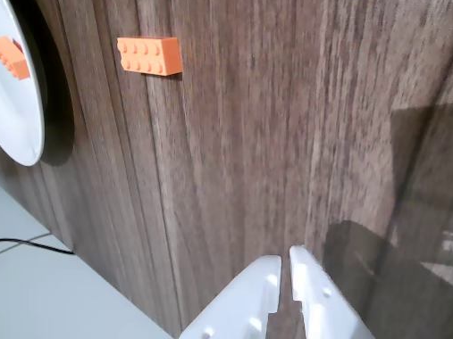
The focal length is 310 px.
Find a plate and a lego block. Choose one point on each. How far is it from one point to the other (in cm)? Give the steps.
Plate: pixel (14, 103), depth ≈ 31.5 cm
Lego block: pixel (150, 54), depth ≈ 15.2 cm
Offset across the image ≈ 19.1 cm
Depth offset = 31.5 - 15.2 = 16.3 cm
Straight-line distance = sqrt(offset across the image^2 + depth offset^2) = sqrt(19.1^2 + 16.3^2) = 25.1 cm
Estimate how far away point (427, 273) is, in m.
0.12
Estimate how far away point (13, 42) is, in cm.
25.3
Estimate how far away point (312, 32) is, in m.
0.11
